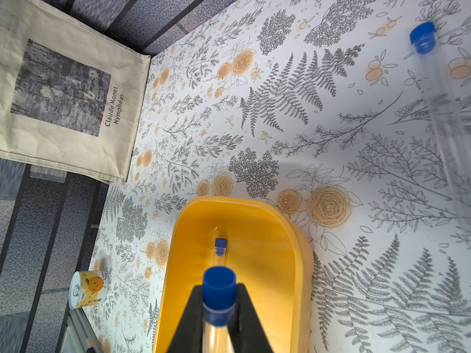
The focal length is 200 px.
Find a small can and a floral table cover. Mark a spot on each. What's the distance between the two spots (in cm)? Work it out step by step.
Small can: pixel (88, 287), depth ≈ 45.5 cm
Floral table cover: pixel (286, 115), depth ≈ 25.6 cm
Gap across the image ≈ 48.4 cm
Depth gap = 45.5 - 25.6 = 19.9 cm
Straight-line distance = √(gap across the image² + depth gap²) = √(48.4² + 19.9²) = 52.3 cm
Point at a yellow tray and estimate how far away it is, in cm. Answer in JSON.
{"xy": [270, 257], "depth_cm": 22.9}
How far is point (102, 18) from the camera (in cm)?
52.5
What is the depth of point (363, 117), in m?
0.199
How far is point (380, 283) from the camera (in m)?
0.167
